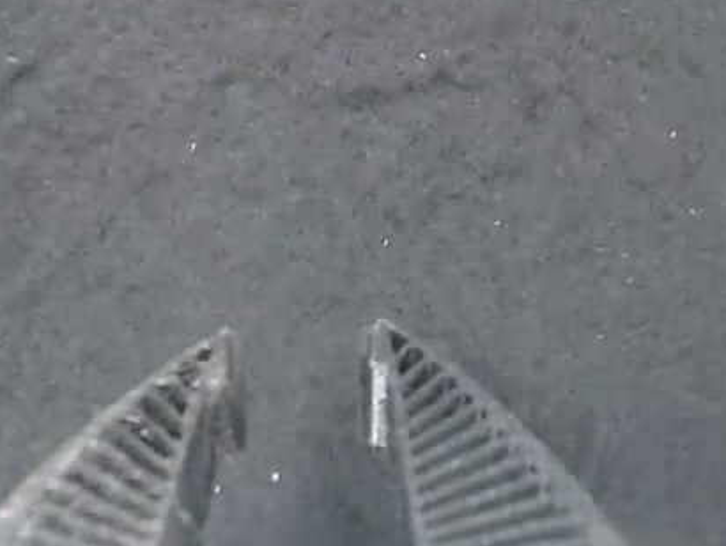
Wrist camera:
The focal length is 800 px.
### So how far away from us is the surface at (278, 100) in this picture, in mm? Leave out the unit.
168

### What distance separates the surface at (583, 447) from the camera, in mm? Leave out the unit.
167

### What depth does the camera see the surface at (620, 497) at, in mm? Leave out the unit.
166

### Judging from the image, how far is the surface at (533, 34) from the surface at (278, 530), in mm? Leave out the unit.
120

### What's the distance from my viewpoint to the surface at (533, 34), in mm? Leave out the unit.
183

